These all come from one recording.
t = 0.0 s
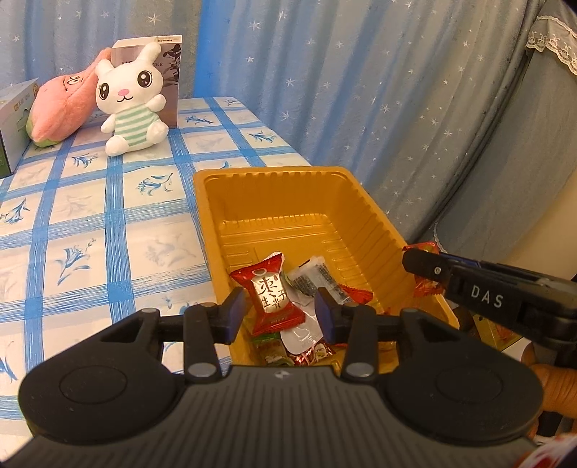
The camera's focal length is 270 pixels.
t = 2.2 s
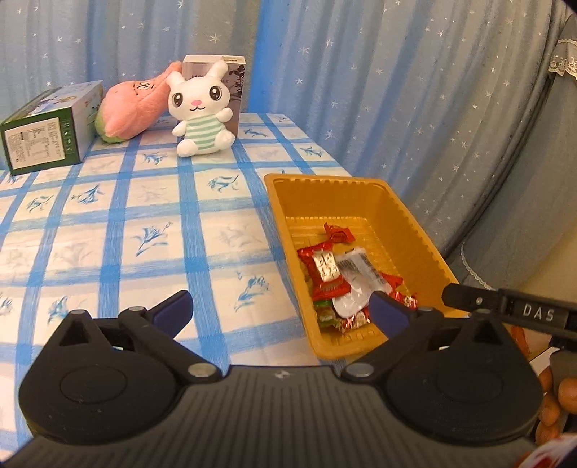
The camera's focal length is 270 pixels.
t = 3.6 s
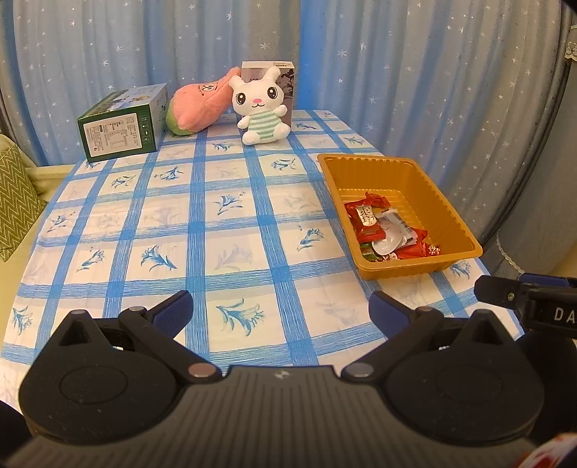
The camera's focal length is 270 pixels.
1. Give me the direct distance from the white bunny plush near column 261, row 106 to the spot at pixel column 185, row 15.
0.496 m
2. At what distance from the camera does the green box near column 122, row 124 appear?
0.534 m
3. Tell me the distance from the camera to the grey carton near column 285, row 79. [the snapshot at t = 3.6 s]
0.613 m
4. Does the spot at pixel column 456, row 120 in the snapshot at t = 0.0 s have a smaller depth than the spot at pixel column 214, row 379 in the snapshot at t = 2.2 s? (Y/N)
N
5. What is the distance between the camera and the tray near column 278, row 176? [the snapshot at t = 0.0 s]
0.340 m
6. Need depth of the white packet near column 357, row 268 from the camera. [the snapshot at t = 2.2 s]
0.326 m
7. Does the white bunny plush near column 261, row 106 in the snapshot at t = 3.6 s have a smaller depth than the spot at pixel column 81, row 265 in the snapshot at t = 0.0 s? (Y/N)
N
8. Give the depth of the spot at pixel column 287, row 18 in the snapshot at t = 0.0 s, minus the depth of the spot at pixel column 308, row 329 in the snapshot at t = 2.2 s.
0.309 m
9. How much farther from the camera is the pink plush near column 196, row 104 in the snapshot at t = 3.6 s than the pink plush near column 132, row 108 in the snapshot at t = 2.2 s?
0.148 m
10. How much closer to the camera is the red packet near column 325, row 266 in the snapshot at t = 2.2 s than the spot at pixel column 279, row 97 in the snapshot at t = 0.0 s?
0.426 m
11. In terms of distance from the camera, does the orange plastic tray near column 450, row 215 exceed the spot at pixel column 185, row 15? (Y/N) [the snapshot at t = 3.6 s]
N
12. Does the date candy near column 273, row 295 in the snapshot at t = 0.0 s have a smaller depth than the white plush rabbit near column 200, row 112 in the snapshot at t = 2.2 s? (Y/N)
Y
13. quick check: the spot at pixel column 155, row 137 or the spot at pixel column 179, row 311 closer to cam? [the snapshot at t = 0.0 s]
The spot at pixel column 179, row 311
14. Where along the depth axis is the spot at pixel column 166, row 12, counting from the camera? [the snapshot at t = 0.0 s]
0.435 m
